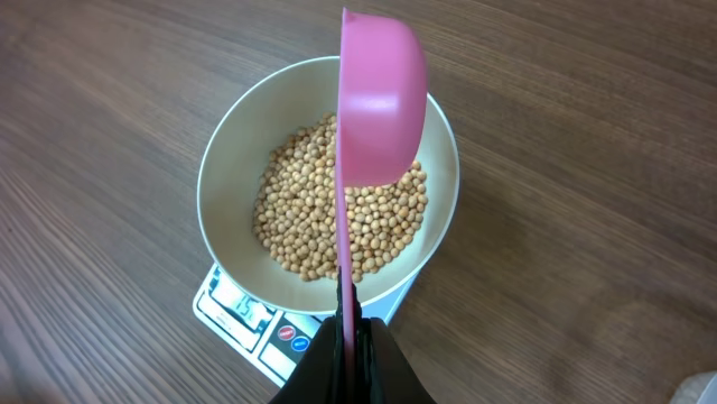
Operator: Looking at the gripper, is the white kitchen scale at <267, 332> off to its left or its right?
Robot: left
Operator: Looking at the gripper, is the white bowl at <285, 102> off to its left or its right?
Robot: left
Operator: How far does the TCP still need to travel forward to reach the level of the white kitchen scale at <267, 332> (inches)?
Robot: 5.9
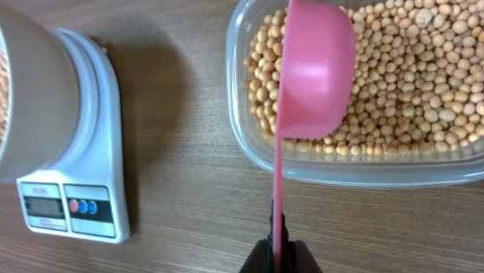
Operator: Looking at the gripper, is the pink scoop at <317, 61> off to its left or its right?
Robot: right
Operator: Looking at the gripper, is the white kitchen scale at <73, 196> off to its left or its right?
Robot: left
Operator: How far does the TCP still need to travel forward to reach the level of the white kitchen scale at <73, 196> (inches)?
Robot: 7.1
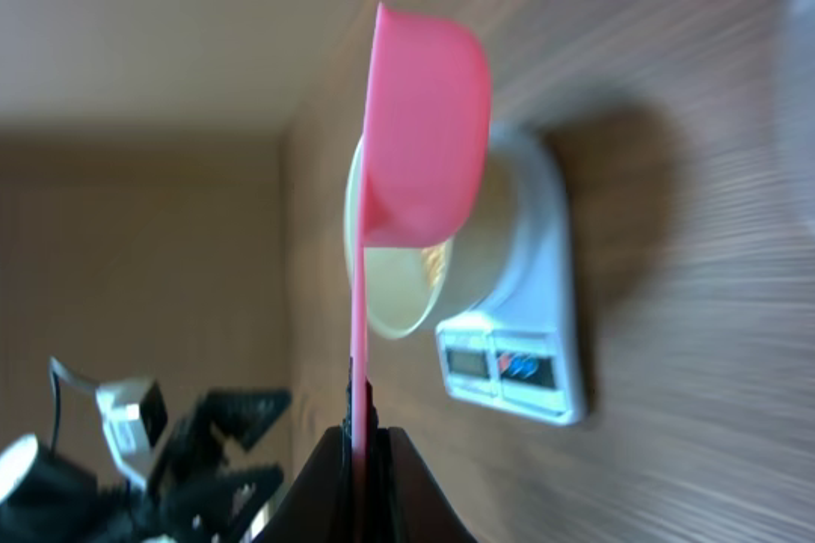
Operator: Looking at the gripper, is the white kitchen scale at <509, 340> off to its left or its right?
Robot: right
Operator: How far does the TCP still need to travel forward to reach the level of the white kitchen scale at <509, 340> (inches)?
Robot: 9.3
